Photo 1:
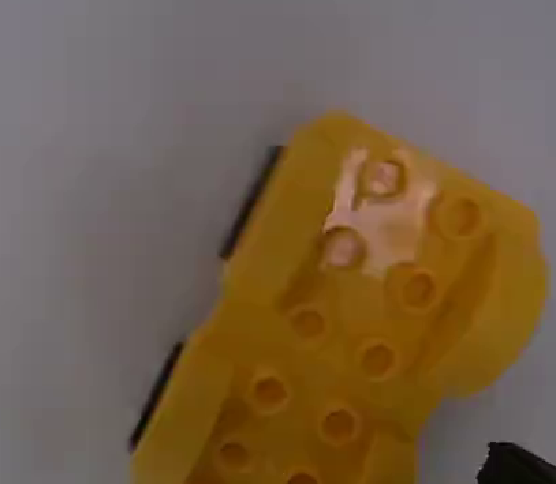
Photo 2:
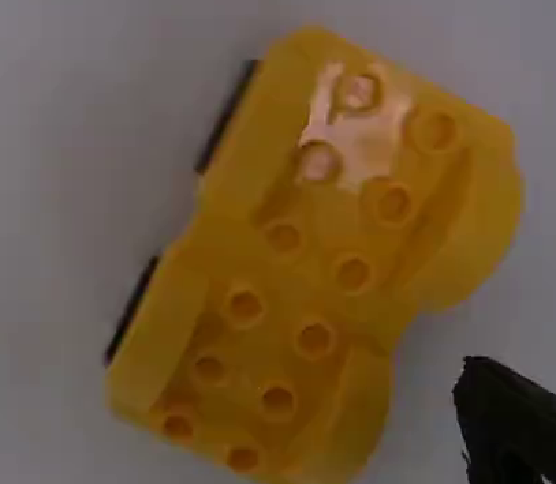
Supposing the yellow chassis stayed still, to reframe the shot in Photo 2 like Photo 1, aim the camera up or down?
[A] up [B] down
[A] up

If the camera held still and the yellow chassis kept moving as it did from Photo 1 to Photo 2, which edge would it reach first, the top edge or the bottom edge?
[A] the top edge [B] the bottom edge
[A] the top edge

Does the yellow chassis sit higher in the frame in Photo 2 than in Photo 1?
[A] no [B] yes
[B] yes

